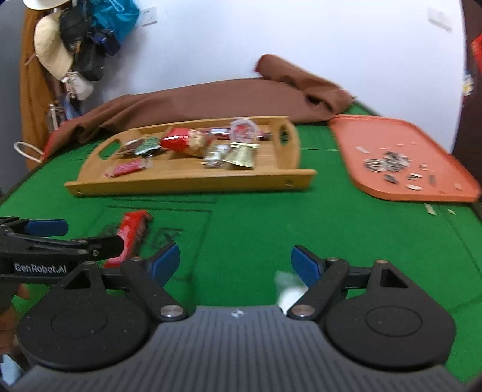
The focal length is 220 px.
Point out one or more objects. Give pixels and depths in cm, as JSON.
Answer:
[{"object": "orange tray", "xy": [400, 151], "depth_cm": 34.1}]

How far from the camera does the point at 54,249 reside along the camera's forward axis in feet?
0.35

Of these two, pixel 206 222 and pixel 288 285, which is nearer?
pixel 288 285

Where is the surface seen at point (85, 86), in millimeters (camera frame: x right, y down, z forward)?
(-625, -434, 692)

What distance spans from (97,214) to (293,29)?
98.8 cm

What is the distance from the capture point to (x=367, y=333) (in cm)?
4.2

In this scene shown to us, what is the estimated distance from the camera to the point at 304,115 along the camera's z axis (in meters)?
0.48

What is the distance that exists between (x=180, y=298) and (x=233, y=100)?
0.48 meters

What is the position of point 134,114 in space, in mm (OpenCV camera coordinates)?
(-275, -205, 527)

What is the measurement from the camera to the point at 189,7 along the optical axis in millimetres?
749

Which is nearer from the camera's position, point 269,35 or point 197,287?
point 197,287

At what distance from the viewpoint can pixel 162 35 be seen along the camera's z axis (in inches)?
33.03

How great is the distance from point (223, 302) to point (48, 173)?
546 mm

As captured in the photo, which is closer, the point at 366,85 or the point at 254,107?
the point at 254,107

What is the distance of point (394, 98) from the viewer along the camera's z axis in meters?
0.84

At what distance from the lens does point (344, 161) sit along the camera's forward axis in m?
0.33

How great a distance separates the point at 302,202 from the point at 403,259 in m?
0.13

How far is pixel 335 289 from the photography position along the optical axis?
6.8 cm
